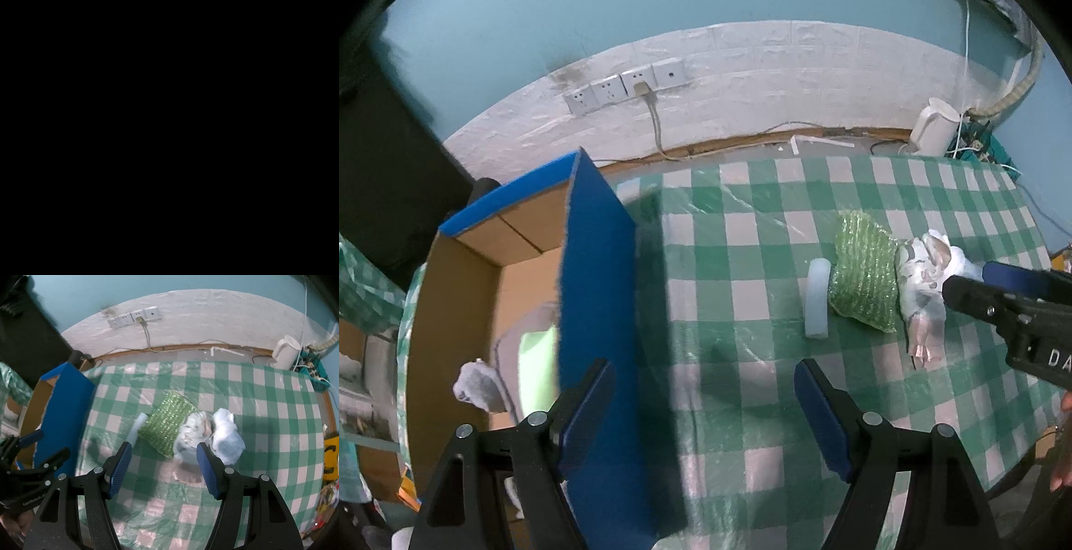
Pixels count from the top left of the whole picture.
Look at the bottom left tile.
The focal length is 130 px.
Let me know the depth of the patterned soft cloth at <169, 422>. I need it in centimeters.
23
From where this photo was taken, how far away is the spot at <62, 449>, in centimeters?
13
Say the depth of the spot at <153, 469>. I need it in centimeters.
22
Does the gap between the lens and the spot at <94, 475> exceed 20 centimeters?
No
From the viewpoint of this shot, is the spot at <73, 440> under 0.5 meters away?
Yes
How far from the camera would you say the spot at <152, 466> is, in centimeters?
22
